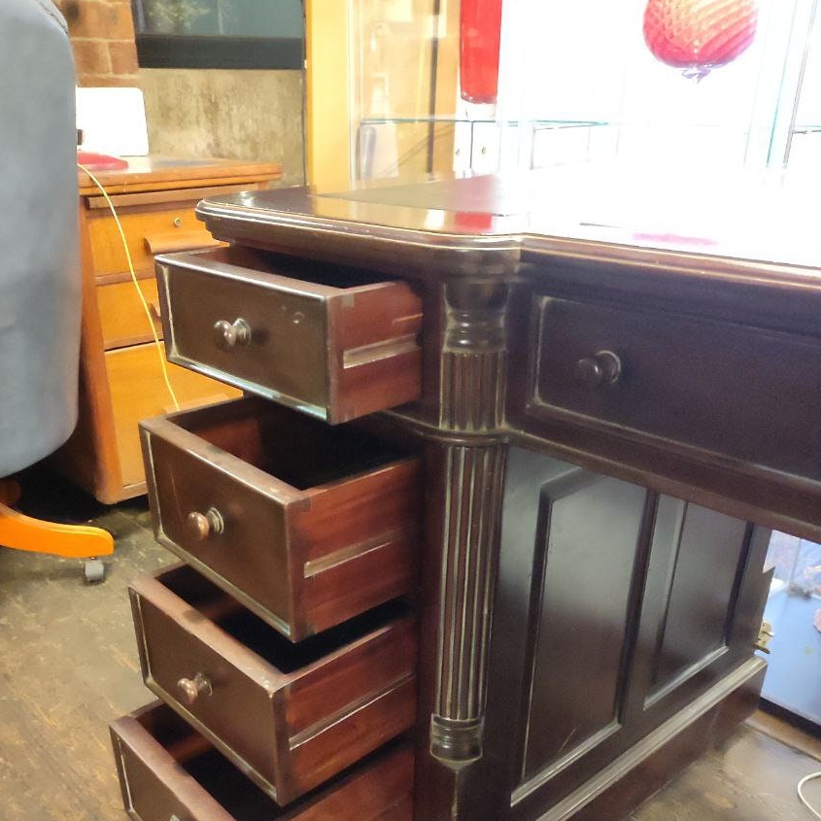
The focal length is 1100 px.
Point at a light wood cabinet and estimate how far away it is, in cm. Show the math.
Pixel: (126, 319)
Edges: (96, 497), (168, 161)
Apparent size = sqrt((168 - 96)**2 + (497 - 161)**2) = 344 px
Real size ~ 69.4 cm
Depth = focal length * real size / apparent size = 1100 * 69.4 / 344 = 221.9 cm
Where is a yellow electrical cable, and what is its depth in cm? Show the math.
Pixel: (135, 283)
Edges: (80, 163), (180, 404)
Apparent size = sqrt((180 - 80)**2 + (404 - 163)**2) = 261 px
Real size ~ 53.0 cm
Depth = focal length * real size / apparent size = 1100 * 53.0 / 261 = 223.4 cm
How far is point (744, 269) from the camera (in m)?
0.88
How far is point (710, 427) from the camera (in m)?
0.94
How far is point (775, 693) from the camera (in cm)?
184.4
